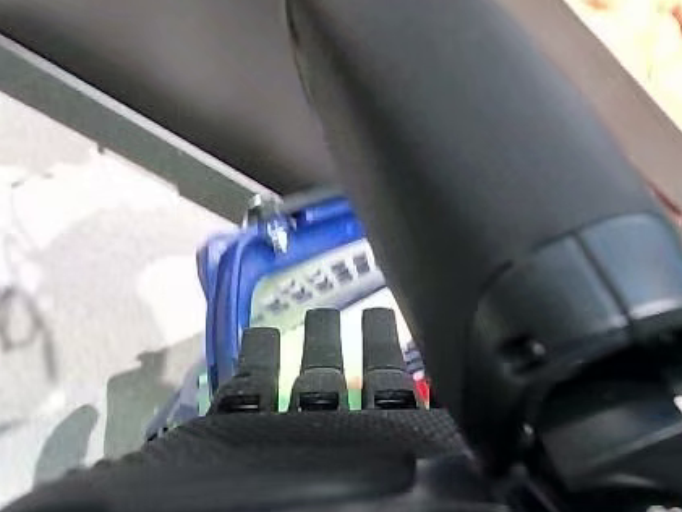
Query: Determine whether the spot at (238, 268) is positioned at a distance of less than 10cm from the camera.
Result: no
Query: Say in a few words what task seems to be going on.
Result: Reaching toward a blue-edged object
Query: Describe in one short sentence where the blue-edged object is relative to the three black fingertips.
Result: The blue-edged object is behind the three black fingertips, partly hidden by them.
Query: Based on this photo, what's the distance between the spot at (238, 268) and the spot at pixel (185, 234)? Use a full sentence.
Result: A string stretched from the spot at (238, 268) to the spot at pixel (185, 234) would measure 37.6cm.
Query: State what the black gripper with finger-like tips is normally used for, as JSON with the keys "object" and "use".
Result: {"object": "black gripper", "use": "grasping and holding objects"}
